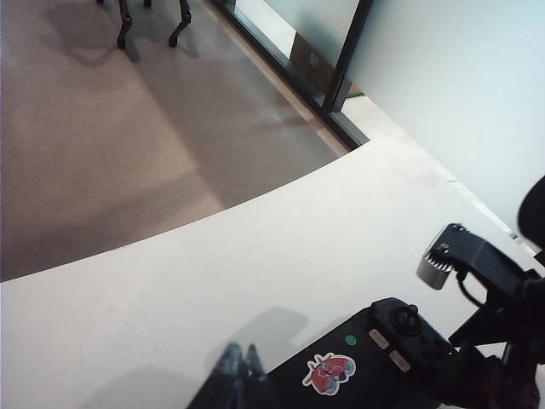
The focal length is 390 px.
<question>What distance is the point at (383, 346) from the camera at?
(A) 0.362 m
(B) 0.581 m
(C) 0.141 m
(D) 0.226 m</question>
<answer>(A)</answer>
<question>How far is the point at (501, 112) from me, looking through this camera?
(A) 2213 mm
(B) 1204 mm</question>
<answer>(B)</answer>
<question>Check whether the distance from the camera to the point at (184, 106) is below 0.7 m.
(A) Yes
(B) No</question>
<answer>(B)</answer>
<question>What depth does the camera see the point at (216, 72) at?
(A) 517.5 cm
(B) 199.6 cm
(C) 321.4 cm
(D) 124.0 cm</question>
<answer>(B)</answer>
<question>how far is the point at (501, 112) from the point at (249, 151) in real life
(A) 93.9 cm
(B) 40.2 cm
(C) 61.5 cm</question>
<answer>(A)</answer>
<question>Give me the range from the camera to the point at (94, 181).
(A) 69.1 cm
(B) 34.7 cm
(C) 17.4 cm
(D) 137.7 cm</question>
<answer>(D)</answer>
